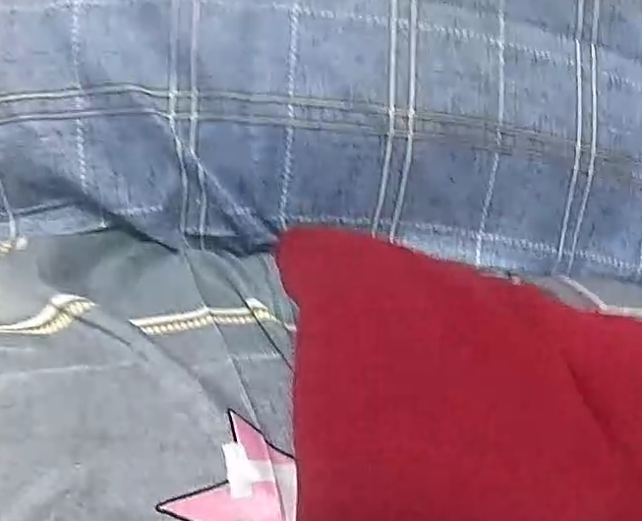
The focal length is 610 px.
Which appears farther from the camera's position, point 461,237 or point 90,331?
point 461,237

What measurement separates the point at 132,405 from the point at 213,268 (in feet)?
0.465

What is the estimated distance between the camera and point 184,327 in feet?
1.149

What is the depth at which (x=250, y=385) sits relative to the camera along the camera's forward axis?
0.304 metres

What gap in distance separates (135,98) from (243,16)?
0.096m

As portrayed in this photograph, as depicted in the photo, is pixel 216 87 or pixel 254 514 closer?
pixel 254 514

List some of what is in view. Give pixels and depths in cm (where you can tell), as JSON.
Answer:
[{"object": "large blue plaid pillow", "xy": [218, 64], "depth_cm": 41.2}, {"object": "small red garment", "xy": [464, 408]}]

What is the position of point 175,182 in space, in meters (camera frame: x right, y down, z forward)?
(-0.102, -0.058, 0.425)

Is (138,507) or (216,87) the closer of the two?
(138,507)

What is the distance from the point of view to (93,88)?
1.335 ft

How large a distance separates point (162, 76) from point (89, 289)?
162 millimetres

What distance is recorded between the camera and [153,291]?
1.258 feet

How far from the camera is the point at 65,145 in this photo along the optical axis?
40.8 cm

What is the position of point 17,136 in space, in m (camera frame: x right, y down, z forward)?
(-0.215, -0.098, 0.397)

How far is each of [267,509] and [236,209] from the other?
0.235 m

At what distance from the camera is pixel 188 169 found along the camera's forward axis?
1.385ft

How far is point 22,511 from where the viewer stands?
0.223 m

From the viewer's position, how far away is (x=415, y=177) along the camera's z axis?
407 mm
